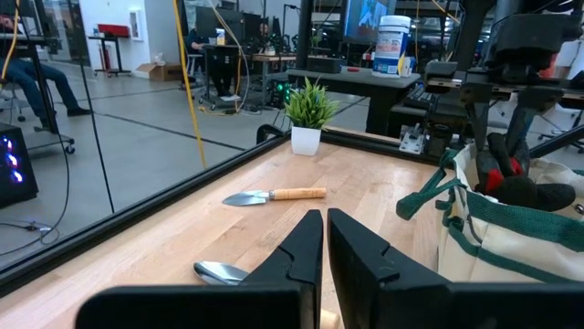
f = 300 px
range point [298, 113] to the potted plant seen at [308, 115]: 0.02m
point [172, 282] or the potted plant seen at [308, 115] in front: point [172, 282]
farther target (point [298, 113], point [202, 119]): point [202, 119]
point [34, 179] camera range: 2.01m
estimated depth of point [212, 68]: 4.58m
point [281, 246] camera depth: 0.08m
distance camera to point [20, 158]: 1.93m
